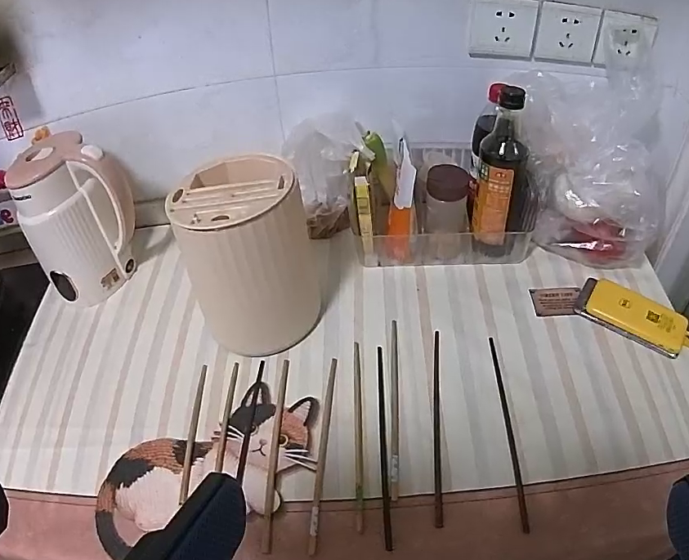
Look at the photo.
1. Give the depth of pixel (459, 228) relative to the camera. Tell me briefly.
Close to 59.0 cm.
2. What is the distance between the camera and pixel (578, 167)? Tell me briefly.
Roughly 58.2 cm from the viewpoint.
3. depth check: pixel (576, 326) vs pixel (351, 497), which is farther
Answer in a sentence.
Pixel (576, 326) is further away.
